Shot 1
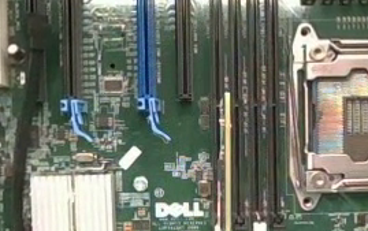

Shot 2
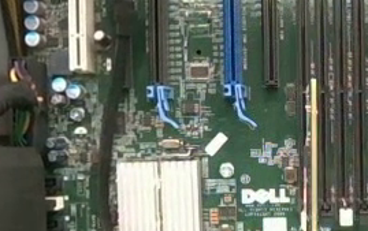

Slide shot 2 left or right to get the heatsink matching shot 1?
left
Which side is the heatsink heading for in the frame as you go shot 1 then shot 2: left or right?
right
